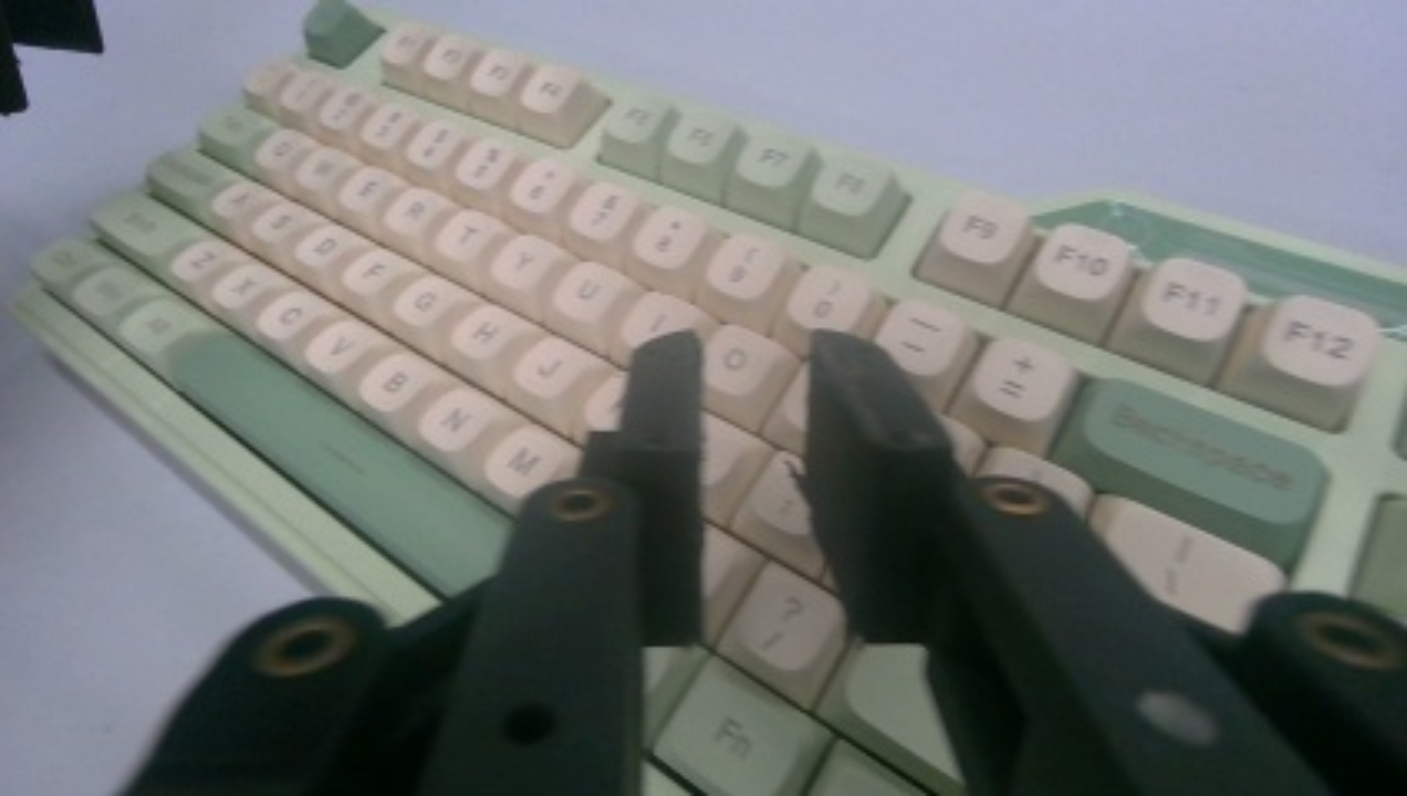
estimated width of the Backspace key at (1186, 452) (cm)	1.7
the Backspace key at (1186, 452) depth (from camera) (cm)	11.3
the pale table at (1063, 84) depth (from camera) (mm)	215
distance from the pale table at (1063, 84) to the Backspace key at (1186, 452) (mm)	148
